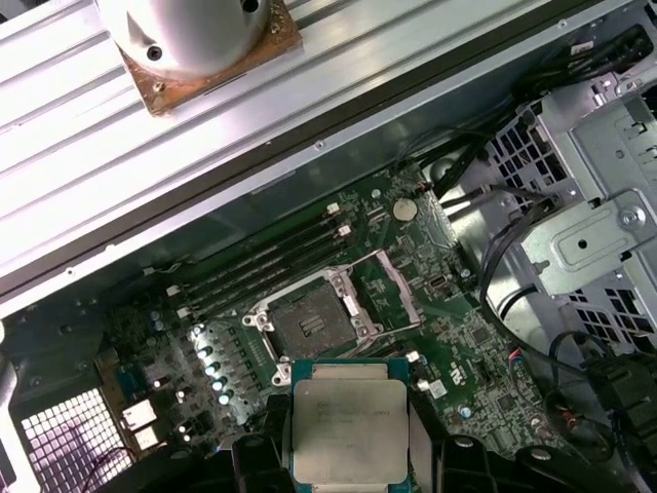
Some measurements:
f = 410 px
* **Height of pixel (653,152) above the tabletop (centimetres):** 10
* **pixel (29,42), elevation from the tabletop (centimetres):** 0
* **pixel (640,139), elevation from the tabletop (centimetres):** 10
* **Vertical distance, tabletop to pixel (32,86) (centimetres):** 0
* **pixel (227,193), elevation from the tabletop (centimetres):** 16
